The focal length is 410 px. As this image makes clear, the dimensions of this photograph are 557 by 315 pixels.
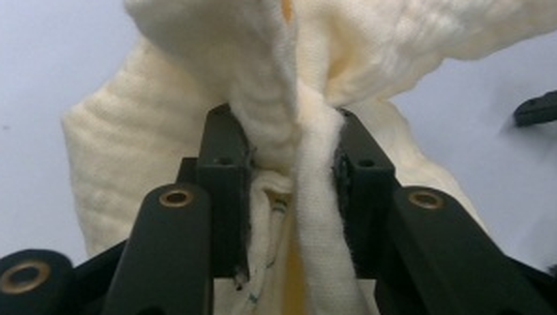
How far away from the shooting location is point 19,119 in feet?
0.699

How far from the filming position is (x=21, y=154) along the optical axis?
0.207 m

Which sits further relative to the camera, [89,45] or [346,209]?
[89,45]

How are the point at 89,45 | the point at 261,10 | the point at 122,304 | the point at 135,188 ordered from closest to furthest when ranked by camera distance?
the point at 122,304 < the point at 261,10 < the point at 135,188 < the point at 89,45

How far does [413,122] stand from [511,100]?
74 millimetres

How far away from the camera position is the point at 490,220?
242 millimetres

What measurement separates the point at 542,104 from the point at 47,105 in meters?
0.285

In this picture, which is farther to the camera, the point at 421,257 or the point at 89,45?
the point at 89,45

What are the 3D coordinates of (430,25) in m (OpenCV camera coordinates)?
(0.042, -0.037, 0.116)

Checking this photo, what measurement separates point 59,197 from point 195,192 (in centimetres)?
15.9

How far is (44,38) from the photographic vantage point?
23.1 cm

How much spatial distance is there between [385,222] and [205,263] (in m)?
0.042

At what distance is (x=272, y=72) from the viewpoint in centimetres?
9.2

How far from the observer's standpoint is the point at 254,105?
0.326 feet

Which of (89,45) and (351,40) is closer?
(351,40)

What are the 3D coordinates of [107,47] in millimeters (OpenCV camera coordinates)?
(-103, -66, 236)

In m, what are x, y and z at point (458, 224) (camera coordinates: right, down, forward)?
(0.031, 0.011, 0.072)

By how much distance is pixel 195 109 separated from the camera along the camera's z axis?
12.0cm

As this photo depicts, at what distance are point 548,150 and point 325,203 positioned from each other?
238 mm

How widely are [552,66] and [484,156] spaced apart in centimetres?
9.4

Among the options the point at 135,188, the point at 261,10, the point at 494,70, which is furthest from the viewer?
the point at 494,70

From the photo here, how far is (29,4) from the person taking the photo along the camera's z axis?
0.237 metres

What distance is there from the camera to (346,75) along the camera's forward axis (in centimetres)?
11.2
